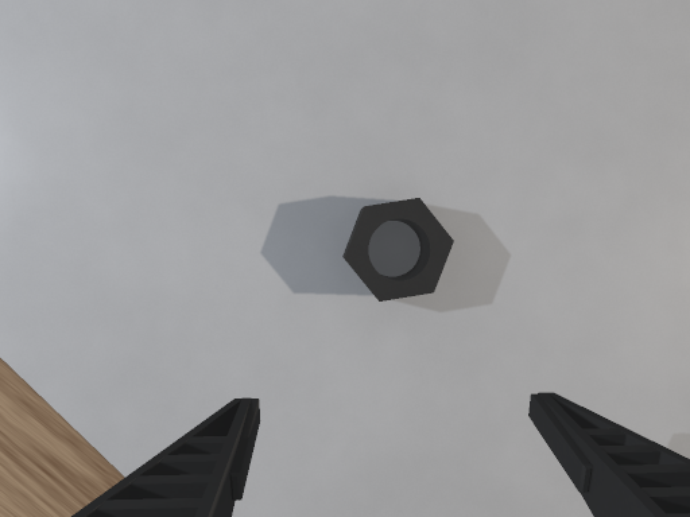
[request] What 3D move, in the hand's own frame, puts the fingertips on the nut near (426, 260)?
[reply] Move 24 millimeters right, 8 millimeters up and 93 millimeters forward.
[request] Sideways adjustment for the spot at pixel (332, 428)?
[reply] 15 millimeters left.
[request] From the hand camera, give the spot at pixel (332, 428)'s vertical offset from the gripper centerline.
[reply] Just 69 millimeters down.
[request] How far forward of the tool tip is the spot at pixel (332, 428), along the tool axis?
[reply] Approximately 91 millimeters.
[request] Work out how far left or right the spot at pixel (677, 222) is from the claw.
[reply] Around 141 millimeters right.
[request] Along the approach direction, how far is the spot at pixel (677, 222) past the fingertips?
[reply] Approximately 115 millimeters.
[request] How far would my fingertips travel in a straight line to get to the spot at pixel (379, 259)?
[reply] The spot at pixel (379, 259) is 109 millimeters away.
